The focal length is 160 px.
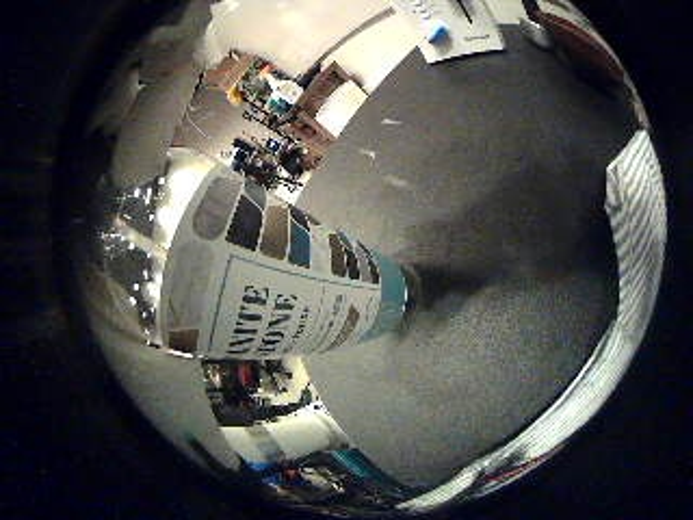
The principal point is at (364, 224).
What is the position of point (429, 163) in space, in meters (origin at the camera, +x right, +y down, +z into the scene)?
(0.069, -0.062, 0.172)

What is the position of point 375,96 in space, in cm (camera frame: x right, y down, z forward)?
(1.5, -27.7, 31.5)

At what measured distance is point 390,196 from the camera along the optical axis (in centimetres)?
19.1

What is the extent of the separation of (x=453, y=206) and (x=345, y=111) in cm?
81.2

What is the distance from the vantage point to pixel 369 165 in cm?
23.7

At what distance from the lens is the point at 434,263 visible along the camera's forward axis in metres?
0.134

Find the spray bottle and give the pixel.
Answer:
(286, 293)

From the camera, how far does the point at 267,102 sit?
952 mm

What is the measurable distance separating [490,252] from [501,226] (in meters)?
0.023

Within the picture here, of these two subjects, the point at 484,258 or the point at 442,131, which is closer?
the point at 484,258

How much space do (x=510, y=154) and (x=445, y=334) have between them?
0.170m

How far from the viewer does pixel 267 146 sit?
378.9 cm

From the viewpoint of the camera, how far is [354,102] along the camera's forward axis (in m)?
0.728

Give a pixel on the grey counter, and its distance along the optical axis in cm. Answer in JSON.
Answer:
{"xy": [488, 217], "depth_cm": 11.7}

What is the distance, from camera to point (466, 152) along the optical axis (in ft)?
0.480

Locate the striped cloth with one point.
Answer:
(639,228)

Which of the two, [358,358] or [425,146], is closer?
[358,358]

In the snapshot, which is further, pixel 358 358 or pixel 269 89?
pixel 269 89

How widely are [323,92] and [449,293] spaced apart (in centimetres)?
110.9

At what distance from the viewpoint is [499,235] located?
0.107m
